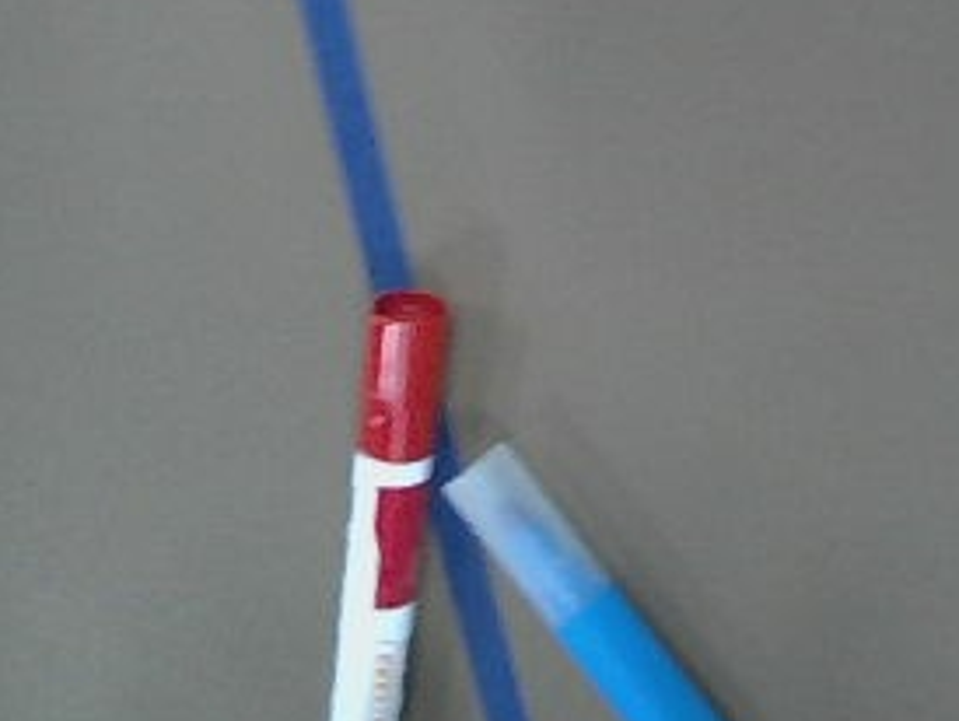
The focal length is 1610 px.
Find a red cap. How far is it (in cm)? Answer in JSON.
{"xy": [407, 337], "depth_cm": 31.0}
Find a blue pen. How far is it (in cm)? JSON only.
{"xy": [502, 498], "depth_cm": 31.6}
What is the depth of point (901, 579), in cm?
30.1
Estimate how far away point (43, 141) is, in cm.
34.1
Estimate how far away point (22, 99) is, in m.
0.340
